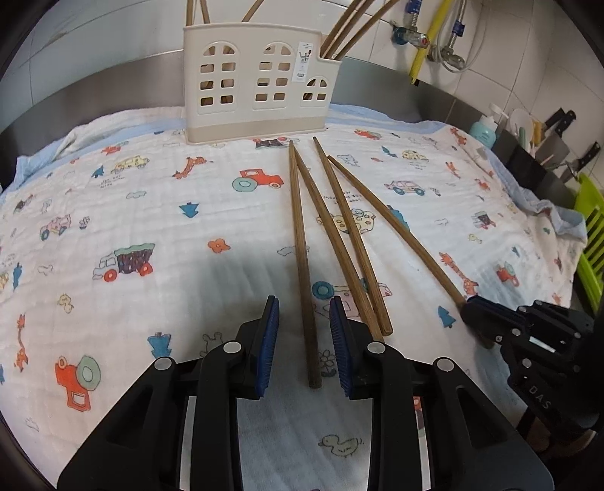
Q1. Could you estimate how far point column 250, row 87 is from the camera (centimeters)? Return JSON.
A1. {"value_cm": 20.5}

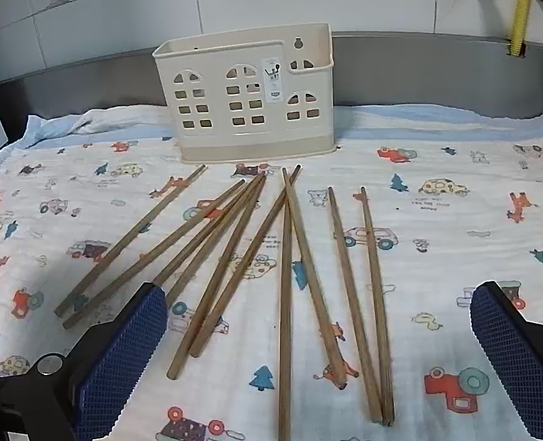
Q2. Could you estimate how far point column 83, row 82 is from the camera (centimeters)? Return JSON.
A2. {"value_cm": 54.2}

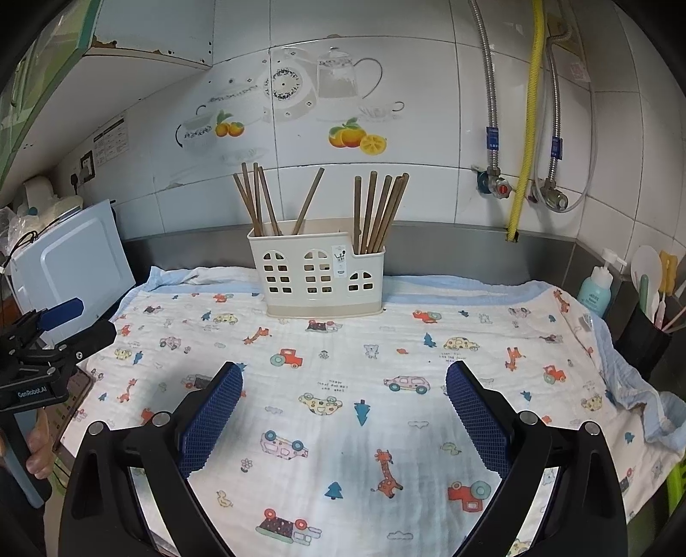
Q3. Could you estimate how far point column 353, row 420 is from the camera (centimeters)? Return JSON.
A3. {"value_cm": 26.3}

